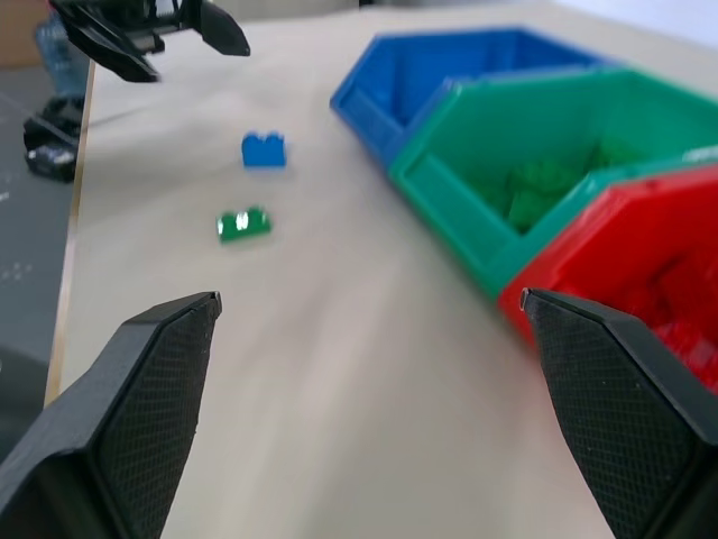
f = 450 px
How far is the blue block at pixel [265, 149] from where the picture was taken? -> 0.336 m
How wide does the blue block at pixel [265, 149] measure? -> 0.033 m
